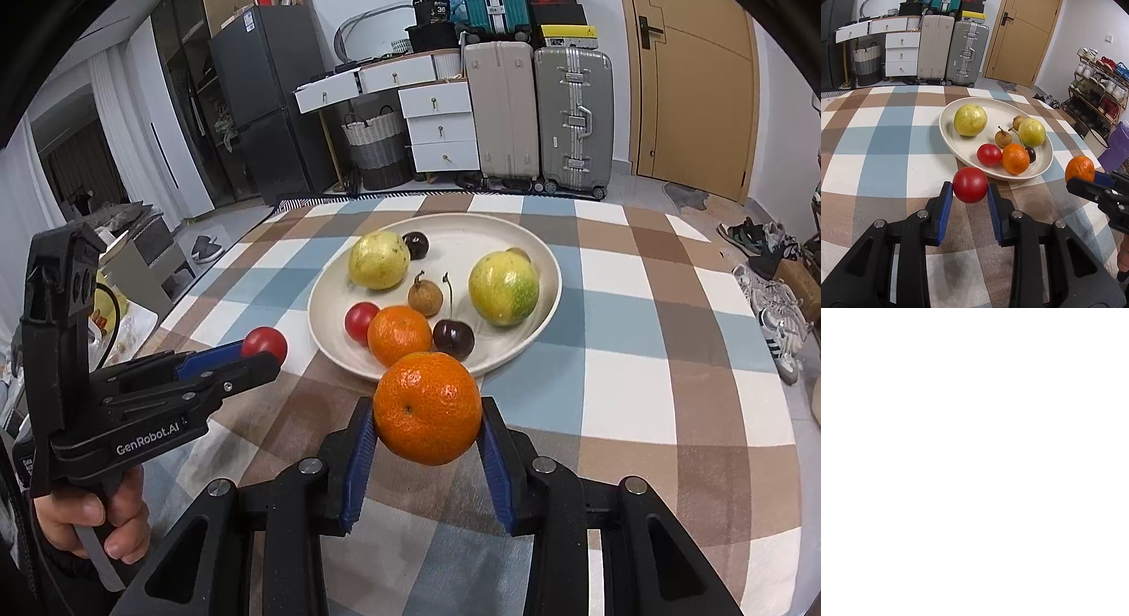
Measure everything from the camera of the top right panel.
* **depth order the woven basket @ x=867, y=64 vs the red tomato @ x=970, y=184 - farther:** the woven basket
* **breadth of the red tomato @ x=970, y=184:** 2.9 centimetres
